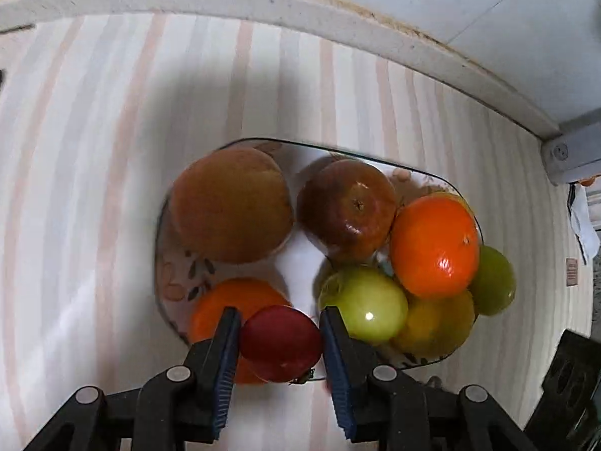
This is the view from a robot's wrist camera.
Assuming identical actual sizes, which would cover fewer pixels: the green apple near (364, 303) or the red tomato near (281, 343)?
the green apple
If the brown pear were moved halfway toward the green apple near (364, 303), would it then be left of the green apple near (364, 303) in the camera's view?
yes
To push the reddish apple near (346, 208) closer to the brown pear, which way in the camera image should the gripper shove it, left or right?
left
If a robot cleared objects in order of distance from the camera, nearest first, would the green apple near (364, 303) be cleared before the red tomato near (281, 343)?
no
